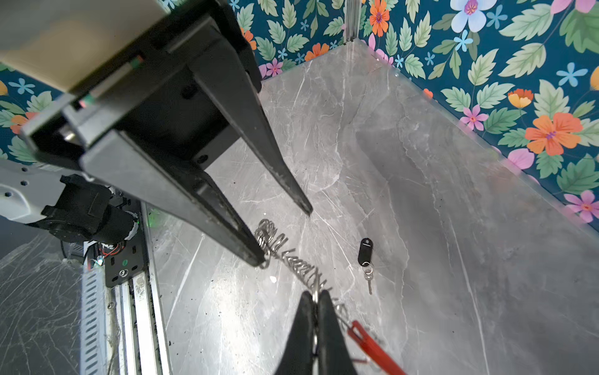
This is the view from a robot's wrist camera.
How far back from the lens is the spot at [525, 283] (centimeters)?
34.0

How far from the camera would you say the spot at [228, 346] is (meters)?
0.333

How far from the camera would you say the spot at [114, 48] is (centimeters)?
8.4

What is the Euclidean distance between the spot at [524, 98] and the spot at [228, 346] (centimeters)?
66.6

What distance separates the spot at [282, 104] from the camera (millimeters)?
577

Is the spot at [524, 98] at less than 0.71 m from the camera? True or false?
True.

